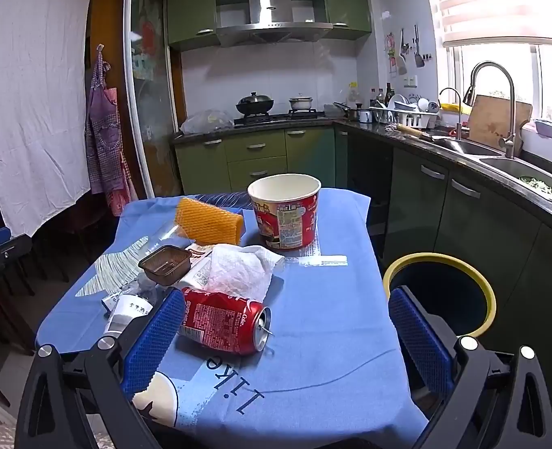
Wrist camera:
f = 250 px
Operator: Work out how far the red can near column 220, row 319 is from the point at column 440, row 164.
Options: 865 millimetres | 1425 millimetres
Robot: 865 millimetres
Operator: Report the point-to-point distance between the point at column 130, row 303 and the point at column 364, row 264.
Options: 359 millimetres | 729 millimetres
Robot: 359 millimetres
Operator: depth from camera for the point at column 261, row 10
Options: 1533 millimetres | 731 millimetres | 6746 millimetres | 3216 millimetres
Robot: 1533 millimetres
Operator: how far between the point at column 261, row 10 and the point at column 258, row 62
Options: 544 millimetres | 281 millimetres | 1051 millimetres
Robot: 544 millimetres
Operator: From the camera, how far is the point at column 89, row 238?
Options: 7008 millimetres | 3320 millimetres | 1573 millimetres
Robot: 1573 millimetres
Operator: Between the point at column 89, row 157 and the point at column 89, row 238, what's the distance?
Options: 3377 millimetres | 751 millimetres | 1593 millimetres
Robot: 751 millimetres
